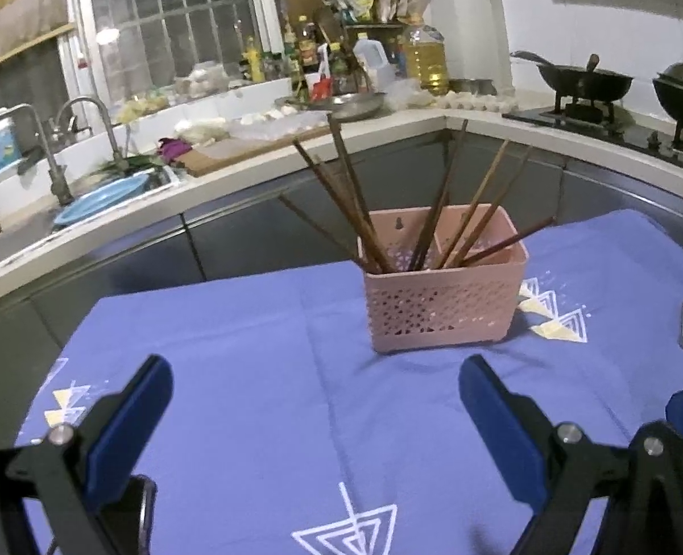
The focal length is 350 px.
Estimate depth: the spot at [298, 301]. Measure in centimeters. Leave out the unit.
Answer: 46.2
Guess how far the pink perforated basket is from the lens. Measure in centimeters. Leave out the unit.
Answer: 32.4
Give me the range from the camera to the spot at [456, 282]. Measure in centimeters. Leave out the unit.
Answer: 31.1
